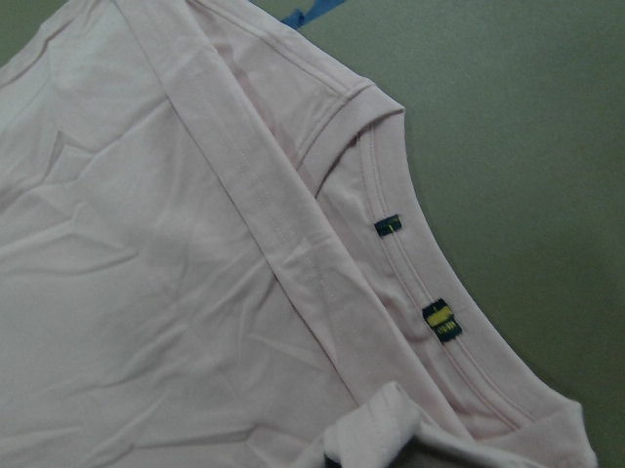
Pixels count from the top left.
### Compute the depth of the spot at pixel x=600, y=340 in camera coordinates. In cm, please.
Roughly 19.3 centimeters.

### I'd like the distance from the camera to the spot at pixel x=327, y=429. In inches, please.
Around 8.0 inches.

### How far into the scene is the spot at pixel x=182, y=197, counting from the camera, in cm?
The camera is 25.9 centimeters from the spot at pixel x=182, y=197.

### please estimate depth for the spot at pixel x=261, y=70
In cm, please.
That's 25.4 centimeters.

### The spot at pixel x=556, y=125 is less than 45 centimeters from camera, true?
yes

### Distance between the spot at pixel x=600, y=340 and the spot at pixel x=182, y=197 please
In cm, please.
Straight line: 21.9 centimeters.

